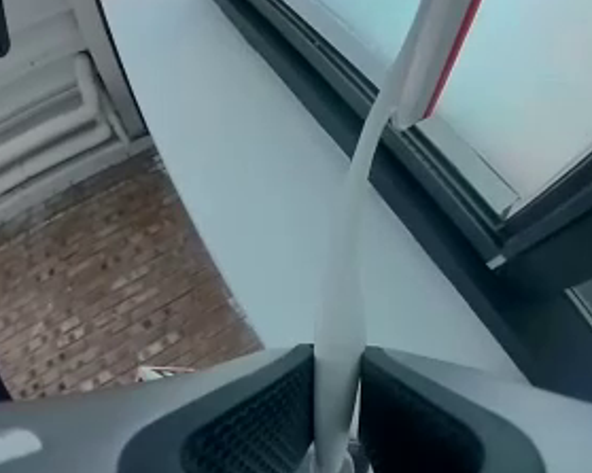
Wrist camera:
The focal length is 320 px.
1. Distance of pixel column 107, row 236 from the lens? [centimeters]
146cm from the camera.
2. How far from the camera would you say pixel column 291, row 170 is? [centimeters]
It's roughly 45cm from the lens.
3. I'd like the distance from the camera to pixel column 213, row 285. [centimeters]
The camera is 141cm from pixel column 213, row 285.
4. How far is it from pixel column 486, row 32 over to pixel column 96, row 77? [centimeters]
They're about 168cm apart.
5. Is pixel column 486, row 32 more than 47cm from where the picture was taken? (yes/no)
no
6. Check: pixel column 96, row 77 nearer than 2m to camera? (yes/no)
yes
